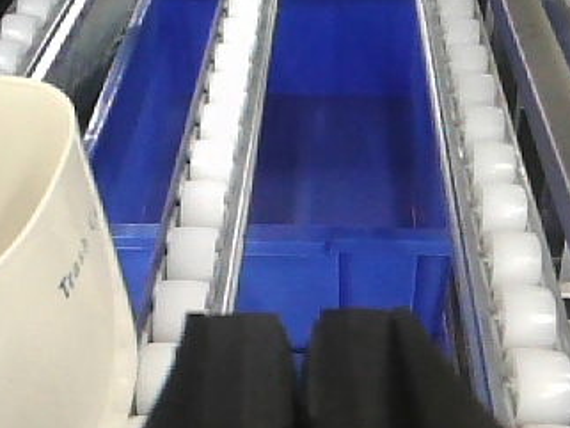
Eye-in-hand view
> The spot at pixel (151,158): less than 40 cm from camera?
nope
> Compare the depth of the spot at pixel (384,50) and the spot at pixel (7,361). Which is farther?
the spot at pixel (384,50)
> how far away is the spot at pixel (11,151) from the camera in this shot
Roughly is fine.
34 cm
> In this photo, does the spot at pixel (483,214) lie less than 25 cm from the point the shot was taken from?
nope
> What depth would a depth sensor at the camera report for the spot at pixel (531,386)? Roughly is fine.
34 cm
